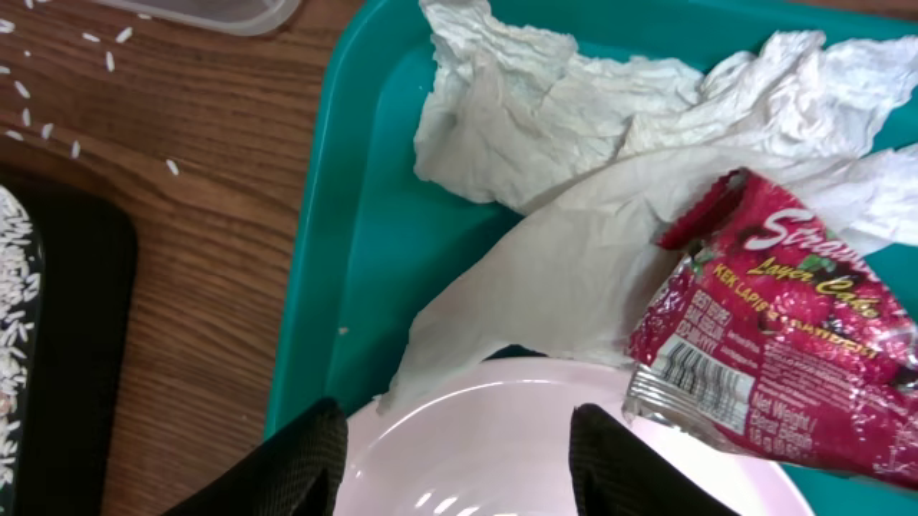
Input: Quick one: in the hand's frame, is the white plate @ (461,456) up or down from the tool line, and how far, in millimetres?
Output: down by 60
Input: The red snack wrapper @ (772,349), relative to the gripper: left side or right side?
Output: right
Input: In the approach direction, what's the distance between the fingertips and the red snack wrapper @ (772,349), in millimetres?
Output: 37
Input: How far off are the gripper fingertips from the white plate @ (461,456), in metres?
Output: 0.074
